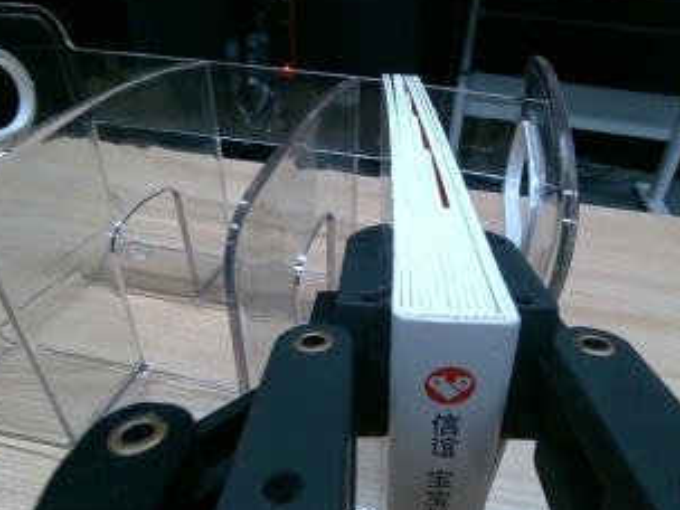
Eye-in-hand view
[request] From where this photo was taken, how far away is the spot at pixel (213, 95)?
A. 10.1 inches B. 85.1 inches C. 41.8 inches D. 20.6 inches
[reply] A.
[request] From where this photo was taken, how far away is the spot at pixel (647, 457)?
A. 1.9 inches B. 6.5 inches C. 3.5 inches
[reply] A.
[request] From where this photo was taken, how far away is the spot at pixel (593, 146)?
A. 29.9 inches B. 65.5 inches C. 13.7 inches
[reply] B.
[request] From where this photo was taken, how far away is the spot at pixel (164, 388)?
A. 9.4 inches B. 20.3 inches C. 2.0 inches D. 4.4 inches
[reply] A.
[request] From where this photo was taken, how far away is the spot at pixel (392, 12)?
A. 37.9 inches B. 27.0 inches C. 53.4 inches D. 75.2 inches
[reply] C.
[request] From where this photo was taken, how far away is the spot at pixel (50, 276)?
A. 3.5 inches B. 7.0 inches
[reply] B.
